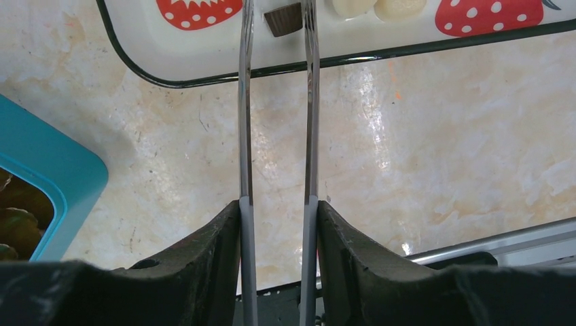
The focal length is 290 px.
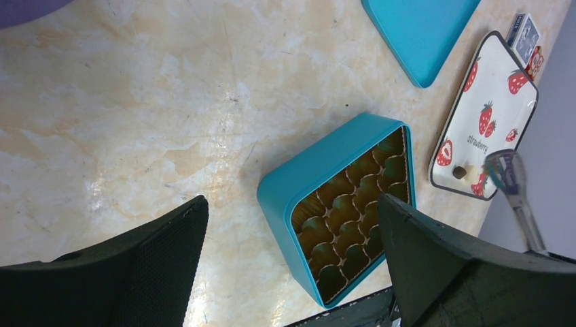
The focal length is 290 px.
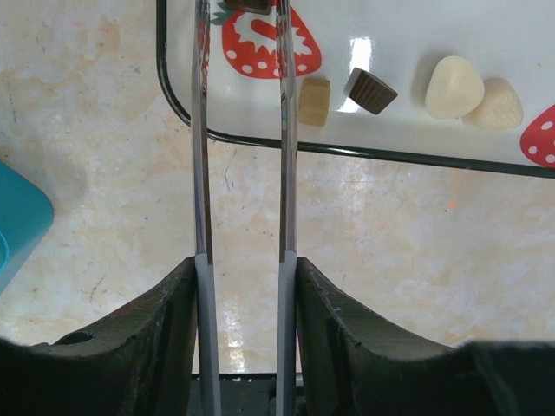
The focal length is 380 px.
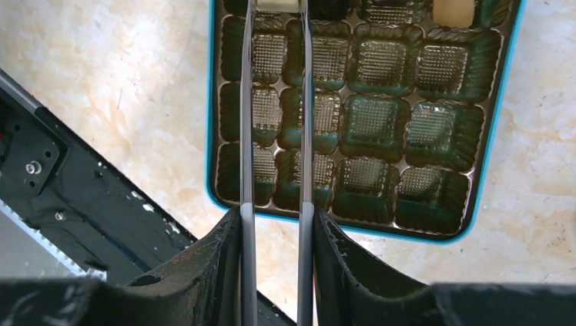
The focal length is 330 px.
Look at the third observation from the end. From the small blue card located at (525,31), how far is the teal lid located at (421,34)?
287 millimeters
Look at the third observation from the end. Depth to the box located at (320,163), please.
297 millimeters
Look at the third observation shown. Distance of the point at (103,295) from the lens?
296 millimeters
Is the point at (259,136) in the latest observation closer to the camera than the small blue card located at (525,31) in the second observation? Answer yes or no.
Yes
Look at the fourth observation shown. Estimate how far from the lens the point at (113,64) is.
299 millimeters
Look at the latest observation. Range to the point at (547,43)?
228 millimeters
